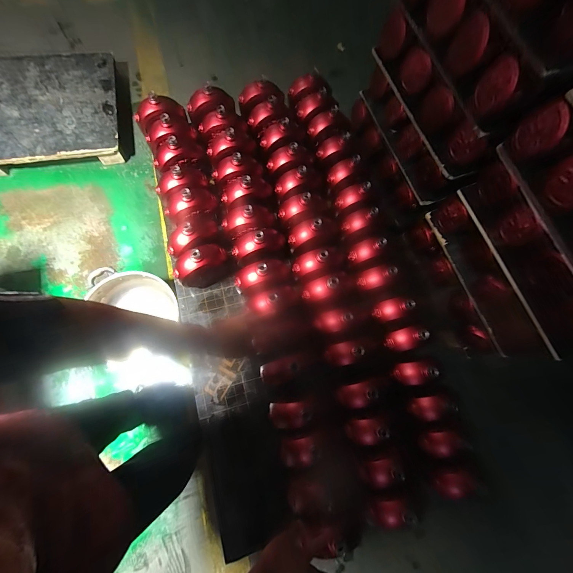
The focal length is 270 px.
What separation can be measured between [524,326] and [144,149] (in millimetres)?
1730

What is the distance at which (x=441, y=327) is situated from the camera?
1.19 meters

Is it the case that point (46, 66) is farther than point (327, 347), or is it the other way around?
point (46, 66)

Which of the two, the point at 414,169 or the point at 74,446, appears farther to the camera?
the point at 414,169

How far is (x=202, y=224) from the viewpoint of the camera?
71.5 centimetres

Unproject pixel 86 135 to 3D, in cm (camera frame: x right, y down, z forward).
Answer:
(-88.1, -66.5, 121.1)

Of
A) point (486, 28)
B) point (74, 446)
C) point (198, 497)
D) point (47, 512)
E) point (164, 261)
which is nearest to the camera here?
point (47, 512)

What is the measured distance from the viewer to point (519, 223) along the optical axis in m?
0.80

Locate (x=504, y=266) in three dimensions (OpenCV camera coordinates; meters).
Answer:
(0.699, -0.065, 0.882)

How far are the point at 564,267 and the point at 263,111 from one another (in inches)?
36.33

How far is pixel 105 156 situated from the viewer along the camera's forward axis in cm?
125.7

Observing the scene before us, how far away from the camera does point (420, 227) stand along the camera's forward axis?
44.88 inches

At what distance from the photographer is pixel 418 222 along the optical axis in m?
1.15

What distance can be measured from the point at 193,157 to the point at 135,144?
82.9 centimetres

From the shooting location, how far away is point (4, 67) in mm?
1232

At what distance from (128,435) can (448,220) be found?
4.668ft

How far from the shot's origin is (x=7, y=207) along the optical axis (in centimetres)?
122.4

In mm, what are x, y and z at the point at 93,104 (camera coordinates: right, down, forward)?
(-874, -824, 1247)

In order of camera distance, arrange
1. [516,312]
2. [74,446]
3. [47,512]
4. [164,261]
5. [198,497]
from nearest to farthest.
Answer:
1. [47,512]
2. [74,446]
3. [516,312]
4. [198,497]
5. [164,261]

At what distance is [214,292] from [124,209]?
2.781ft

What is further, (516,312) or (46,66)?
(46,66)

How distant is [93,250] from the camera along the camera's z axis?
1.21m

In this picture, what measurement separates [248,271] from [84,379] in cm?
125.4
